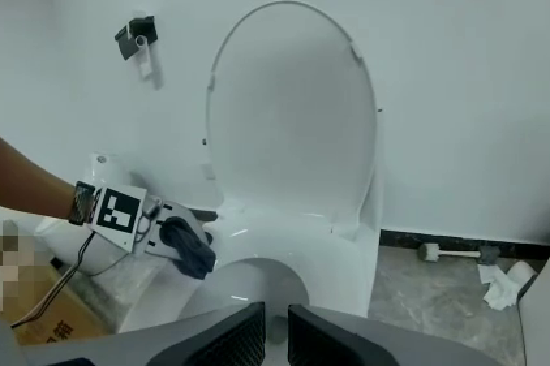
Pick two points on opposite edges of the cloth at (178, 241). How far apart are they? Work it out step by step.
Physical span ≈ 11.4 cm
Edge pixels: (162, 224), (208, 273)
Span in the image = √((208 - 162)² + (273 - 224)²) = 67 px
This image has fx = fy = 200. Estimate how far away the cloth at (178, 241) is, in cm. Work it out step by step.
Depth = focal length × physical span / span in the image = 200 × 11.4 / 67 = 34.0 cm
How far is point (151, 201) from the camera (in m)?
0.28
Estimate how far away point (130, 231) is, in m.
0.24
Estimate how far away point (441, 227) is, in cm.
64.5
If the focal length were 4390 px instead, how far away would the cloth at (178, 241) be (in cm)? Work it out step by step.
Depth = focal length × physical span / span in the image = 4390 × 11.4 / 67 = 747.0 cm
